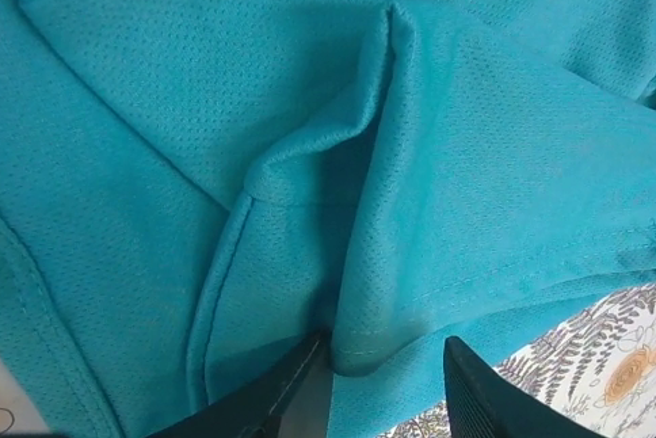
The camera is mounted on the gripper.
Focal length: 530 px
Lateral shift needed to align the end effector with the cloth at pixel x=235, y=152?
That's 3.1 cm left.
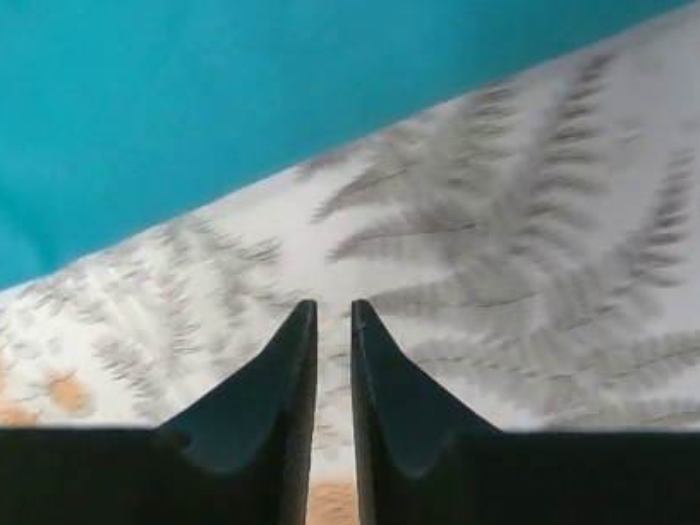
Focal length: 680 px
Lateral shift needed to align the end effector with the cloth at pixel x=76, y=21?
That's 7.6 cm left.
